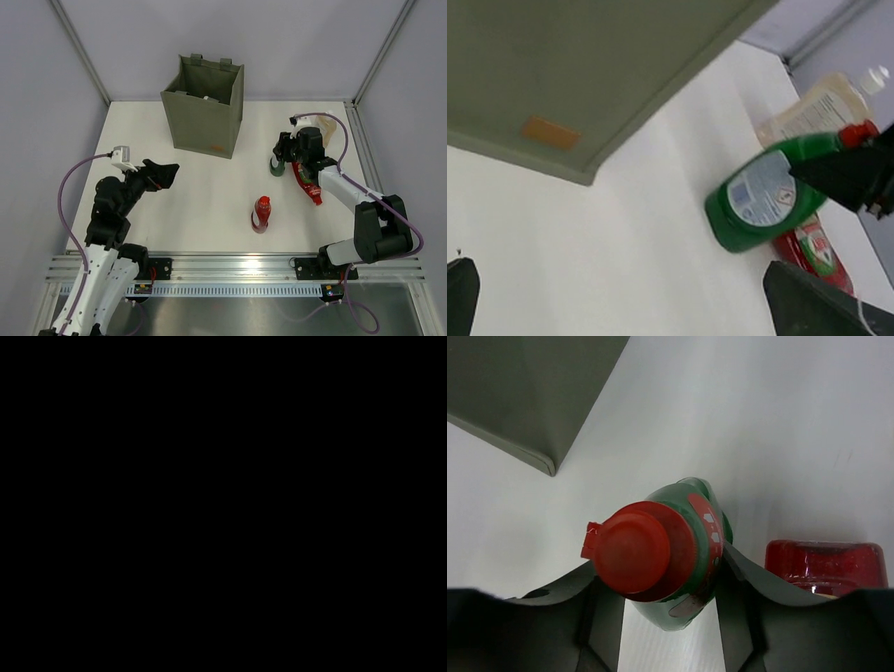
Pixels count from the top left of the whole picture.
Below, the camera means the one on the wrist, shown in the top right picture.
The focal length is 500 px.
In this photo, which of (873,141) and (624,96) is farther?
(873,141)

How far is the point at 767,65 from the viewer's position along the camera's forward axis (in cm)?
93.9

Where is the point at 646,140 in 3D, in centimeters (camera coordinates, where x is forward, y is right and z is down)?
(59.9, -3.0, -3.2)

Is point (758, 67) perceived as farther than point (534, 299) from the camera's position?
Yes

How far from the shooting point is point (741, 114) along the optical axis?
78.2cm

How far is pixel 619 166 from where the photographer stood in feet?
1.793

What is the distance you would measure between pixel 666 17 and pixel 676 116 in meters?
0.304

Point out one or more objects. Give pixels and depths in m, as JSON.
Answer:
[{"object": "red cap", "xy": [857, 134], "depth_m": 0.471}, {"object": "olive canvas bag", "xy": [567, 16], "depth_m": 0.350}]

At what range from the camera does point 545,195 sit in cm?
46.1

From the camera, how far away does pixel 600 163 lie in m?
0.497

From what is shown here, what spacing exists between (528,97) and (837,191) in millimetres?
292

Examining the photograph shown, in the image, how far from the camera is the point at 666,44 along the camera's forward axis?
1.256ft

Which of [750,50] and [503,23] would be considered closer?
[503,23]

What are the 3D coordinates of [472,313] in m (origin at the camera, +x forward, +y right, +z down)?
(0.136, -0.057, 0.042)

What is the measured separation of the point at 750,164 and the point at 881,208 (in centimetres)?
14.6

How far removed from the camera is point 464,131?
0.427 metres

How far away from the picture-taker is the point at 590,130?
0.451m

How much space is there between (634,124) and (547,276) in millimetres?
156
